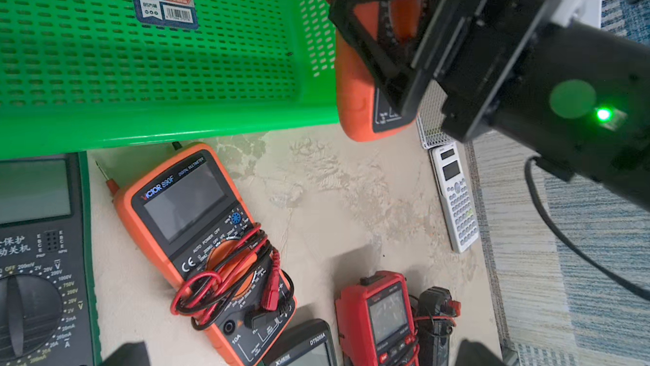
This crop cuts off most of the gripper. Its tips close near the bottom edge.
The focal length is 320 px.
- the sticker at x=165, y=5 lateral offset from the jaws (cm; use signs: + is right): -12.0
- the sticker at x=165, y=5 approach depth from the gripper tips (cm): 25.4
